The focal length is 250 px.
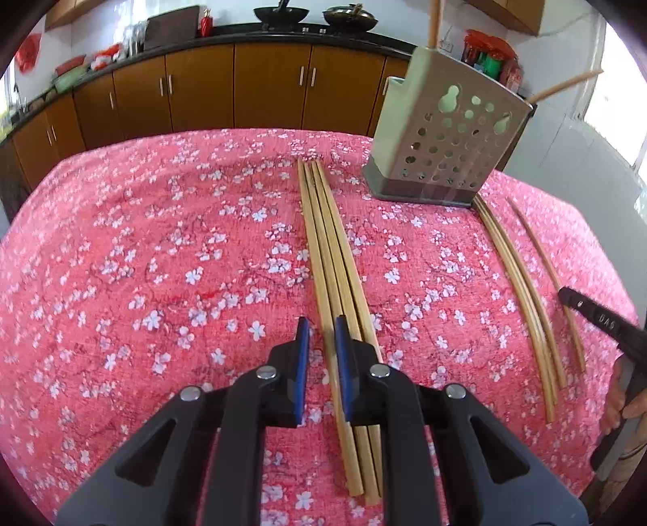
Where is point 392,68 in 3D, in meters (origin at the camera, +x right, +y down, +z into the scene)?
(0.360, -1.004, 0.945)

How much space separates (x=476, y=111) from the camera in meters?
0.143

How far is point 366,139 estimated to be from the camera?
0.294 meters

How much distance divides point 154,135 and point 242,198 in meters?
1.451

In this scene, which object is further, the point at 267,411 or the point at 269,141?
the point at 269,141

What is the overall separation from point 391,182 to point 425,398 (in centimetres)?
18.3

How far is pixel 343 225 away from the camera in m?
0.179

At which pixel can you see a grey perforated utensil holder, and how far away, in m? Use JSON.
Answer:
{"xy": [447, 139], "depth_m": 0.169}

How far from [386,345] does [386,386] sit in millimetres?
67

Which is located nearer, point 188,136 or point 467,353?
point 467,353

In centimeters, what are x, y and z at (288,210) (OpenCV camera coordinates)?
(-2.6, -4.1, 18.9)

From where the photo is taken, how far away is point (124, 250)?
0.466 feet

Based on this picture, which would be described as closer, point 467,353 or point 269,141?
point 467,353

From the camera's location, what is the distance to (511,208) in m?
0.272

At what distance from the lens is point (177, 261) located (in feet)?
0.474

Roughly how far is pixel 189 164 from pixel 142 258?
0.393 ft

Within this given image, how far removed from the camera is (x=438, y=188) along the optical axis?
0.215 m

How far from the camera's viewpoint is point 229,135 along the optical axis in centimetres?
26.0
